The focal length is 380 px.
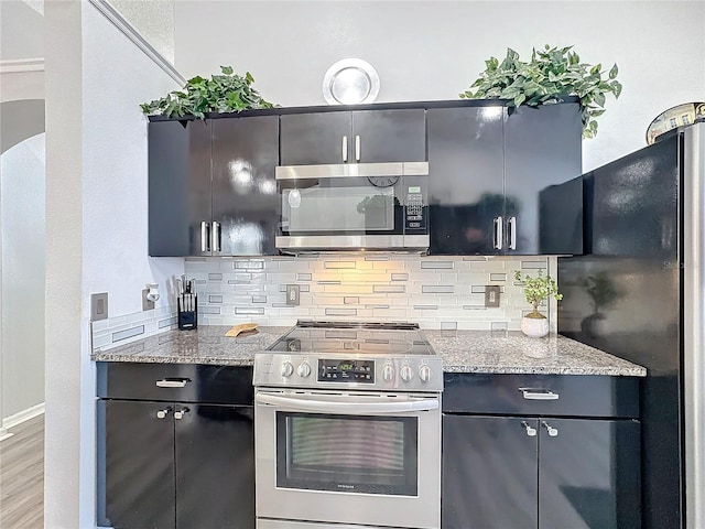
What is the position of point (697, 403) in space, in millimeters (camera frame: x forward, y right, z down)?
(1210, 1111, 448)

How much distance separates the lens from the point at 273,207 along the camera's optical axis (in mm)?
2025

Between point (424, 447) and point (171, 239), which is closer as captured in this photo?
point (424, 447)

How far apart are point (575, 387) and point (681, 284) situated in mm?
532

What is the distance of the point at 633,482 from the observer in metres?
1.46

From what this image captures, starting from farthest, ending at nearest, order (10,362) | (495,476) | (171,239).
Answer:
1. (10,362)
2. (171,239)
3. (495,476)

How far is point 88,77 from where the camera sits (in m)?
1.68

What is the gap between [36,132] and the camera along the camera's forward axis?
2729 millimetres

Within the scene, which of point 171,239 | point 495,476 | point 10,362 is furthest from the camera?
point 10,362

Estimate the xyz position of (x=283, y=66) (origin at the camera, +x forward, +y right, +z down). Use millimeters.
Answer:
(2436, -446, -1281)

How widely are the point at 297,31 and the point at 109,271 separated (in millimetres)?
1850

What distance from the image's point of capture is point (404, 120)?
76.9 inches

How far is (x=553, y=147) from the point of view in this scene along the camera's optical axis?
6.17ft

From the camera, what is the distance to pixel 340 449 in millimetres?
1604

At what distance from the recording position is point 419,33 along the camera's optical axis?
235 centimetres

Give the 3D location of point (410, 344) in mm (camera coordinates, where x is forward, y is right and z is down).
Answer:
(1853, 285, 393)

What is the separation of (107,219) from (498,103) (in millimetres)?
1997

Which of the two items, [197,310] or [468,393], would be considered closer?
[468,393]

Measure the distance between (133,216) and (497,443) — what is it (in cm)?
205

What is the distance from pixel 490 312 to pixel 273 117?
5.50ft

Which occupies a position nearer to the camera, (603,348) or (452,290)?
(603,348)

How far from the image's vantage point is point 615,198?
64.0 inches

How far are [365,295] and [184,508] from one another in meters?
1.38
